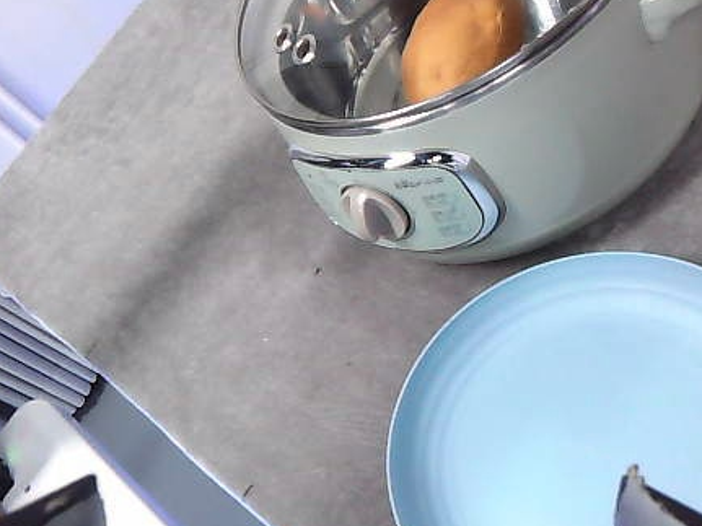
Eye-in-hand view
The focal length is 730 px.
You point straight at the potato seen at x=465, y=33 after moving 0.055 meters right and 0.089 meters up.
In the left-right direction, the plate seen at x=609, y=455 is displaced from the claw by 0.120 meters right.
Along where the gripper points, the separation between its tips and the plate seen at x=609, y=455 is 0.199 meters.
Along the tool axis, the potato seen at x=465, y=33 sits beyond the tool tip by 0.309 meters.
